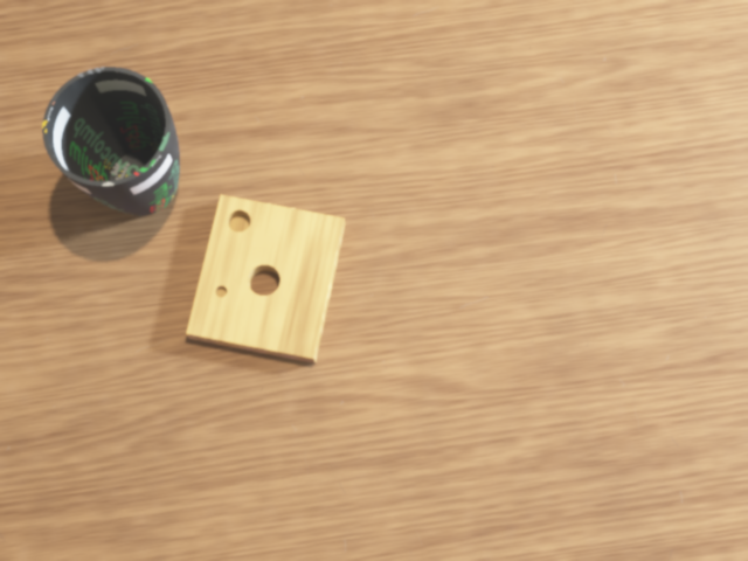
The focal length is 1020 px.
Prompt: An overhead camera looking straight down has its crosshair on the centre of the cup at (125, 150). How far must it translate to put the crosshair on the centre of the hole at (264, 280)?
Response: 87 millimeters

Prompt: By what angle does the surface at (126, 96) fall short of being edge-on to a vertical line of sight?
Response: 5 degrees

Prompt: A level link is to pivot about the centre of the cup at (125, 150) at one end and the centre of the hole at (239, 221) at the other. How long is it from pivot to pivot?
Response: 58 millimeters

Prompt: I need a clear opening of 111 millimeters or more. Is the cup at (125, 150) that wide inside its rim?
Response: no

